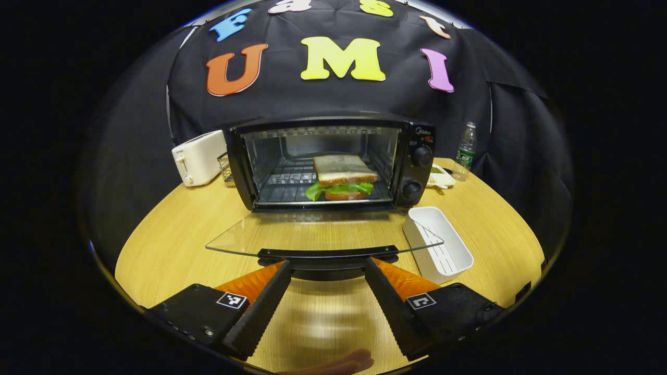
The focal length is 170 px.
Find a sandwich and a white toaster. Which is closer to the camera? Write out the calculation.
Sandwich: pixel (346, 177), depth ≈ 27.7 cm
White toaster: pixel (195, 154), depth ≈ 36.2 cm
Depths: 27.7 < 36.2
Closer: sandwich
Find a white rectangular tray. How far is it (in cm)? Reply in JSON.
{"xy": [443, 259], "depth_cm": 20.2}
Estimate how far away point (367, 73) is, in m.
0.499
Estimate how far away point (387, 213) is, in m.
0.329
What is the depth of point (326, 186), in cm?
28.5
